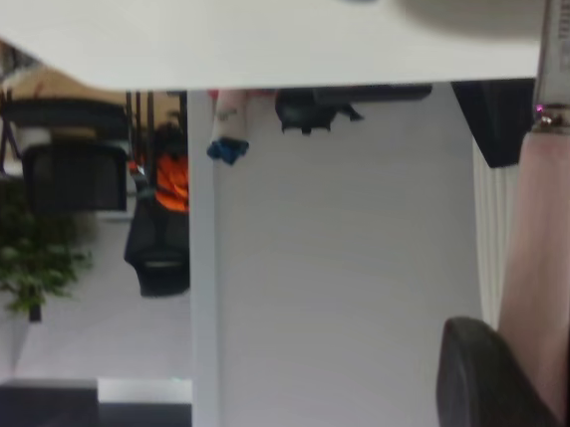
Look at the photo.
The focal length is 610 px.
Query: Estimate the camera's range to pixel (473, 353).
Result: About 11 centimetres from the camera.
Query: What's the camera depth reading for the pink handle at (542, 266)?
Result: 12 centimetres, roughly.
Query: Does pixel (3, 13) lie farther from the camera than pixel (113, 104)? Return a boolean.
Result: false
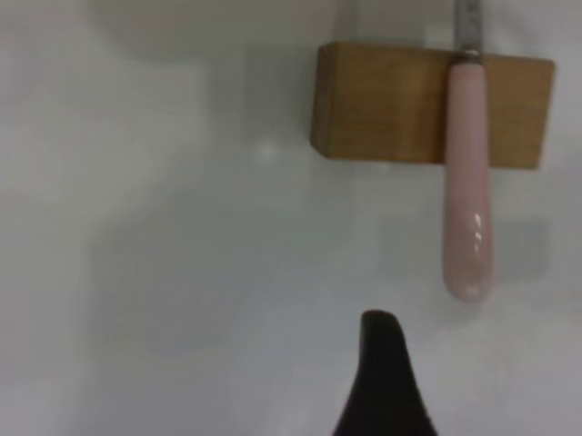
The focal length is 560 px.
Query: Estimate the camera's range to the block at (382, 103).
Result: About 16 centimetres from the camera.
Query: What's the camera depth reading for pixel (283, 395)?
Result: 20 centimetres, roughly.
Query: Does pixel (396, 417) lie farther from the camera than pixel (264, 151)? Return a boolean.
Result: false
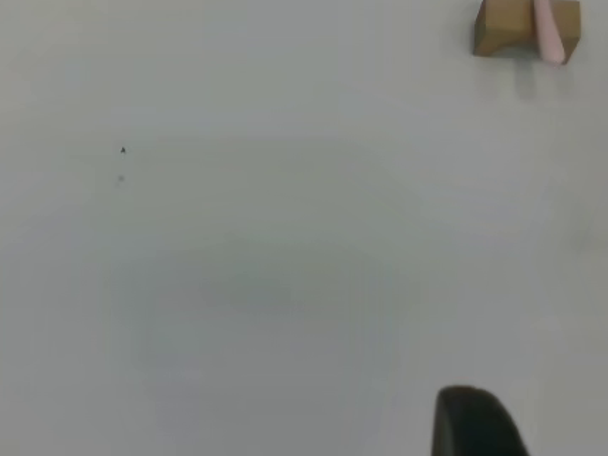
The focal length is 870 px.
Query: Estimate the camera's range to pixel (536, 296).
Result: About 50 centimetres from the camera.
Query: What's the camera depth reading for the table at (218, 327)?
Result: 49 centimetres, roughly.
Query: Does pixel (438, 56) lie farther from the camera than pixel (529, 357)? Return a boolean.
Result: true
